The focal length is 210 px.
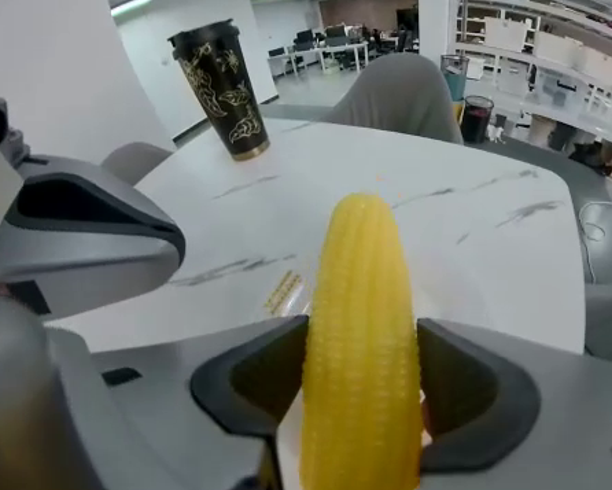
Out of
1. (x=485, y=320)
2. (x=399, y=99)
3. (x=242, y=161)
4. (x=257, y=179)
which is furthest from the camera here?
(x=399, y=99)

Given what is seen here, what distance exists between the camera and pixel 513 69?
0.767 m

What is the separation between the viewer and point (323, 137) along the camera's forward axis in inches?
11.31

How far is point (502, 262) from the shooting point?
0.373 feet

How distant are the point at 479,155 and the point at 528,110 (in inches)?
75.87

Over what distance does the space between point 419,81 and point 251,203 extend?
20.85 inches

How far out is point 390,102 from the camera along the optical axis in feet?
1.586

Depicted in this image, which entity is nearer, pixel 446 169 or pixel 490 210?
pixel 490 210

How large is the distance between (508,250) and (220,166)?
15.10 inches

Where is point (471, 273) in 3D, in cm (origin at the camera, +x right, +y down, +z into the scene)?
(11.9, 2.5, 12.1)

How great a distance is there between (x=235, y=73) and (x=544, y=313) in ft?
1.271

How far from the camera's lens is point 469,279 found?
119 mm

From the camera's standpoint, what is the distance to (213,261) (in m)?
0.202

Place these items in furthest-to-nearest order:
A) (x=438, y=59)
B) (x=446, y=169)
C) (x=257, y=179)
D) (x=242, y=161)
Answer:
1. (x=438, y=59)
2. (x=242, y=161)
3. (x=257, y=179)
4. (x=446, y=169)

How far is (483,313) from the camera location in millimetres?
104

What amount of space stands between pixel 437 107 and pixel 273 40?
6785 mm

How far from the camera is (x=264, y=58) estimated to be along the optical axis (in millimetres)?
3404

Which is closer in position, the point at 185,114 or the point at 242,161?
the point at 242,161

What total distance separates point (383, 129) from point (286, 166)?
47.9 centimetres

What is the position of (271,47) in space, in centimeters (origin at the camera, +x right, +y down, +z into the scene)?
(-133.3, -539.1, 441.6)

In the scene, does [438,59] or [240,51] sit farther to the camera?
[438,59]

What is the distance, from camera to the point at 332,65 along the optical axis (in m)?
4.327

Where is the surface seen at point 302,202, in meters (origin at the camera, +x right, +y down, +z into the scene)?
(-0.004, -0.044, 0.214)
